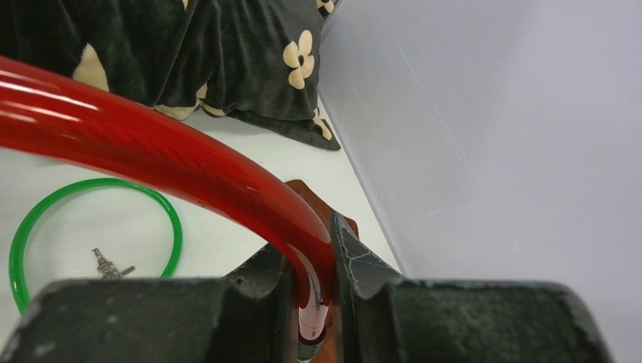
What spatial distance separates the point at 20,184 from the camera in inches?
16.68

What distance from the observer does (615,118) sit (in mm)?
455

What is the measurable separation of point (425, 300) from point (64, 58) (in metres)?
0.492

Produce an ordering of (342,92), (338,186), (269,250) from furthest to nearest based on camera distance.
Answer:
(342,92)
(338,186)
(269,250)

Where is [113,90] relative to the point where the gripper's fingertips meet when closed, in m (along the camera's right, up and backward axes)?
(-0.269, 0.139, -0.278)

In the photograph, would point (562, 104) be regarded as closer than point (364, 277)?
No

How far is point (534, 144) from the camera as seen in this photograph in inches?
20.94

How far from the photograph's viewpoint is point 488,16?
55.8cm

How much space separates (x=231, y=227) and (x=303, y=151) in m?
0.256

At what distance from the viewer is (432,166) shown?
67.1 cm

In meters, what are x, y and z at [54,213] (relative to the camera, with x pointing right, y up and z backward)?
(-0.349, -0.041, -0.427)

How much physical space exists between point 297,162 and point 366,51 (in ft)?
1.019

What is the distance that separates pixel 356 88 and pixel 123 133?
0.780m

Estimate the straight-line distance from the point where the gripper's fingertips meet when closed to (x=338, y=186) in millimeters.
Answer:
593

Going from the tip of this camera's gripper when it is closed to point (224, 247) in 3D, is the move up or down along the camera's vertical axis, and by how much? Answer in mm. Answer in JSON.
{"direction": "down", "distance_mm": 89}

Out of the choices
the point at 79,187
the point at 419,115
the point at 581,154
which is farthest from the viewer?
the point at 419,115

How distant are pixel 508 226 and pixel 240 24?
0.563 metres

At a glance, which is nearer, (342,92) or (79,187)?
(79,187)

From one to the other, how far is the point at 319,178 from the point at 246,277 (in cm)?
64.5

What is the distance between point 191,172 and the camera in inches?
2.66

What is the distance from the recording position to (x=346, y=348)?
65 mm

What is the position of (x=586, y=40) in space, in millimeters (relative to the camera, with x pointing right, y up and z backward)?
(385, 205, -468)

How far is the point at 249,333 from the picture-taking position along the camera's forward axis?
0.049 meters

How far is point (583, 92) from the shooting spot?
478 millimetres

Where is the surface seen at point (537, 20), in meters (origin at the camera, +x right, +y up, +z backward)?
(0.341, 0.255, -0.508)

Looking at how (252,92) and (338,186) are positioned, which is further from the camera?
(338,186)

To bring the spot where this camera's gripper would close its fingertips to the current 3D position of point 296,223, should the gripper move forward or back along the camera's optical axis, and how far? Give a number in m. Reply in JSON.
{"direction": "back", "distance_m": 0.062}
